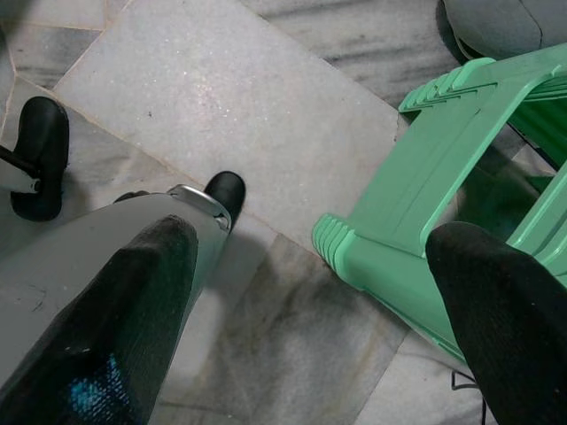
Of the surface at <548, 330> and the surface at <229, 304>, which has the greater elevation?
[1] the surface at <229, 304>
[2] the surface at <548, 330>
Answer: [2]
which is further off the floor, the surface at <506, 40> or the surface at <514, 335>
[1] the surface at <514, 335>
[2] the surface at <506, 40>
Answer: [1]
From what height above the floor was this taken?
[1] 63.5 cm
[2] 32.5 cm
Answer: [1]
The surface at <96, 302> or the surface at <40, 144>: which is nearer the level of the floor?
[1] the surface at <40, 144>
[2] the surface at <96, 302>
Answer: [1]
